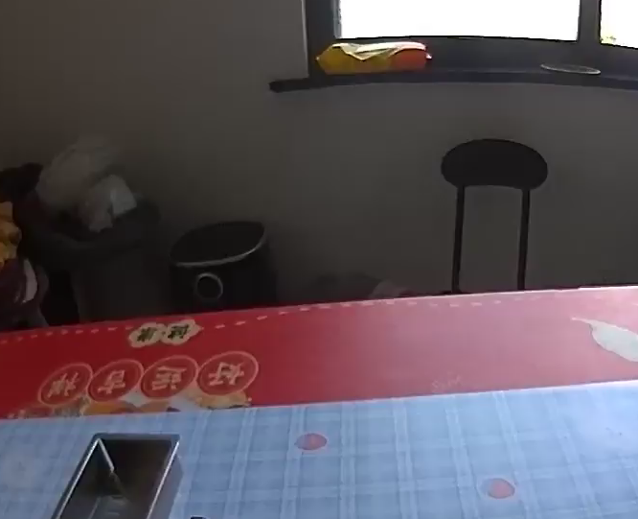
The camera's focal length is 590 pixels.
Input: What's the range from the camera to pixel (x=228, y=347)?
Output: 71.6 cm.
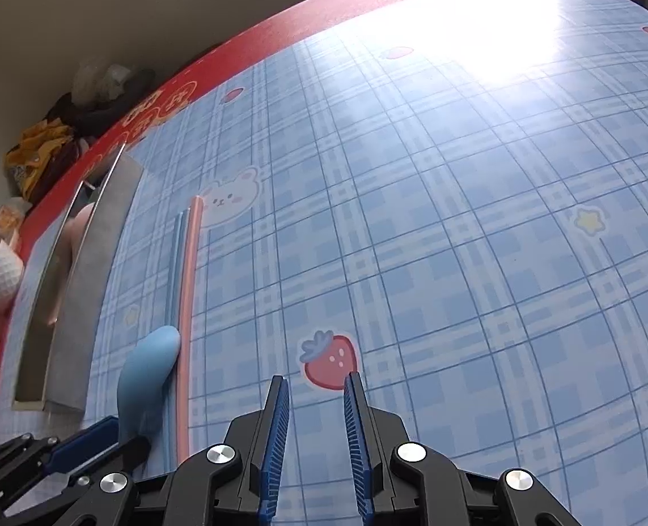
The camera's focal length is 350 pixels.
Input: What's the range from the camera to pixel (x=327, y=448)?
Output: 12.7 cm.
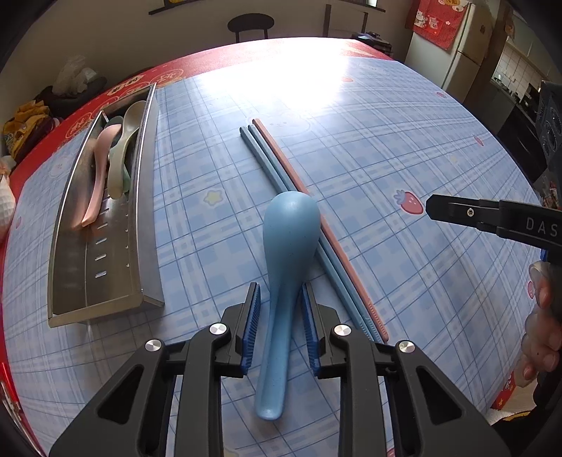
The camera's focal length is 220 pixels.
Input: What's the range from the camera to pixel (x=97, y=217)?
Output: 15.3 cm.
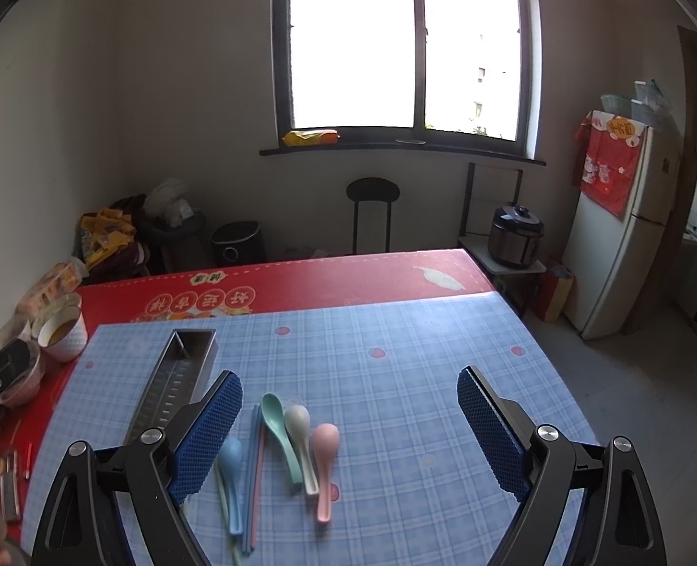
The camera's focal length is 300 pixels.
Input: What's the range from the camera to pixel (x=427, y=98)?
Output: 130.8 cm.
